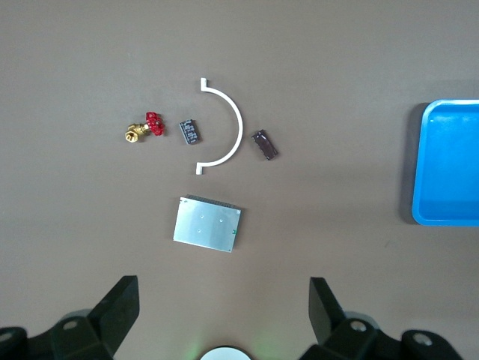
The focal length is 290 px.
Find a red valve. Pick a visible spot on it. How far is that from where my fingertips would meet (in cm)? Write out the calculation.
Where the fingertips would meet: at (223, 293), depth ≈ 16.4 cm
Red valve: at (153, 120), depth ≈ 58.2 cm
Forward = object depth - fingertip depth = 58.2 - 16.4 = 41.8 cm
Right of the fingertips ≈ -16.7 cm
Down from the fingertips ≈ -18.8 cm
Straight-line distance = √(forward² + right² + down²) = √(41.8² + (-16.7)² + (-18.8)²) = 48.8 cm
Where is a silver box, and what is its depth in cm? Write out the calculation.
Pixel: (206, 223)
Edge pixels: (178, 217), (236, 229)
Size in pixels = √((236 - 178)² + (229 - 217)²) = 59 px
Physical size ≈ 12.8 cm
Distance from the camera = focal length · physical size / size in pixels = 290 · 12.8 / 59 = 62.9 cm
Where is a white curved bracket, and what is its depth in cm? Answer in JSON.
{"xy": [205, 89], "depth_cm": 59.2}
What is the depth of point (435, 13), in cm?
57.7
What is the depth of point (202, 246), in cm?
63.1
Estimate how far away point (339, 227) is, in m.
0.66
